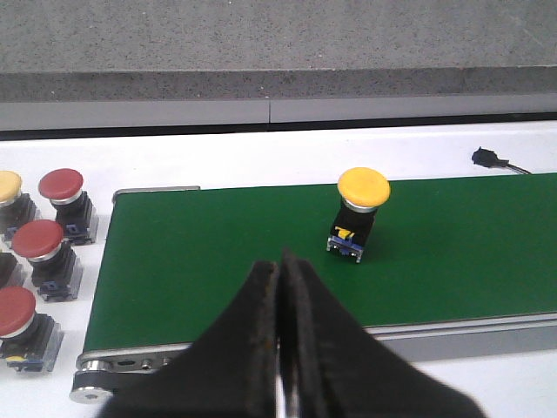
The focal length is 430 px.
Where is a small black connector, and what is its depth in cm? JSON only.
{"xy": [489, 157], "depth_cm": 55.0}
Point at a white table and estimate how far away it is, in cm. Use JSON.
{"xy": [262, 157], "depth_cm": 54.4}
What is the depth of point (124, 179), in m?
0.50
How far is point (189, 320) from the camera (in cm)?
31.6
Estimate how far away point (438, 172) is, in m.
0.54
